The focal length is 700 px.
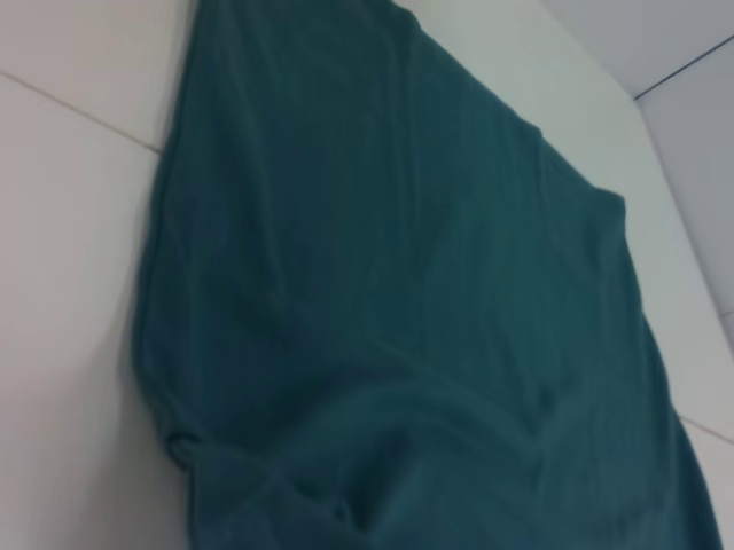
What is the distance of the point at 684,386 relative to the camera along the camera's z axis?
0.68m

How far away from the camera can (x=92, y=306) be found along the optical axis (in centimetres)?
25.8

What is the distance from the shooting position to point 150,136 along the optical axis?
317 millimetres

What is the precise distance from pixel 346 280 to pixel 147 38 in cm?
15.5

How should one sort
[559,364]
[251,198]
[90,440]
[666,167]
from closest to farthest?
[90,440]
[251,198]
[559,364]
[666,167]

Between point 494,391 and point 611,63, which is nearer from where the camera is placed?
point 494,391

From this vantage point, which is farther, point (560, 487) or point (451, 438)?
point (560, 487)

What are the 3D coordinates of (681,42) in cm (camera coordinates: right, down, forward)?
(44.9, -33.2, 98.6)

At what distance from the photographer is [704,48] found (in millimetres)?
997

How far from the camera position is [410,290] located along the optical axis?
40.9cm

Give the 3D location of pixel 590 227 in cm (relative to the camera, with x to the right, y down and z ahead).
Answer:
(21.7, -5.0, 66.4)

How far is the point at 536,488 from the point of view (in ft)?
1.34

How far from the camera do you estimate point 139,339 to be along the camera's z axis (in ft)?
0.87

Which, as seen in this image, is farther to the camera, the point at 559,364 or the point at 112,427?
the point at 559,364

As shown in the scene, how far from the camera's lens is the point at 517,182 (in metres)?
0.59

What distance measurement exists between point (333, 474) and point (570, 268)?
0.37m

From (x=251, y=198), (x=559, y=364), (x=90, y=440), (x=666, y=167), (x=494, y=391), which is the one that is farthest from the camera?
(x=666, y=167)

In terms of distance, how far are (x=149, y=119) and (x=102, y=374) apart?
0.421 feet

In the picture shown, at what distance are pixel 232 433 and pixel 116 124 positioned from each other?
143 mm

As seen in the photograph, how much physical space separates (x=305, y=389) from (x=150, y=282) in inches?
3.20

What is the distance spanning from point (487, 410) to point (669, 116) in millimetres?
797

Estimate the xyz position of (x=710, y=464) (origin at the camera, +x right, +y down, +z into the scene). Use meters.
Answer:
(0.318, 0.168, 0.641)

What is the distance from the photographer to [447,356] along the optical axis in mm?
408
